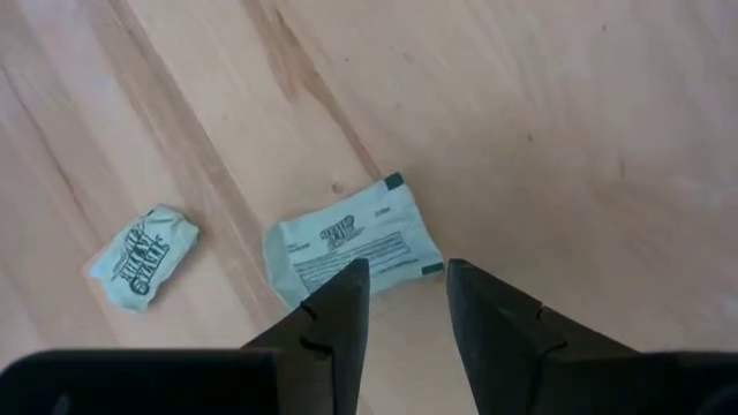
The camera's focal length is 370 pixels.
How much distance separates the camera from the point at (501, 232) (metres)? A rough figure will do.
0.11 meters.

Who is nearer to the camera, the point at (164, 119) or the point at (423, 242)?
The point at (423, 242).

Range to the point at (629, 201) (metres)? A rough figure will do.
0.10 meters.

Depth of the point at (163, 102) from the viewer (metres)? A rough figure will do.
0.14 meters.

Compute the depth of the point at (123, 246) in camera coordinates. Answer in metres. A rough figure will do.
0.15 meters.

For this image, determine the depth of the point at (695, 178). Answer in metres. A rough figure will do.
0.09 meters.

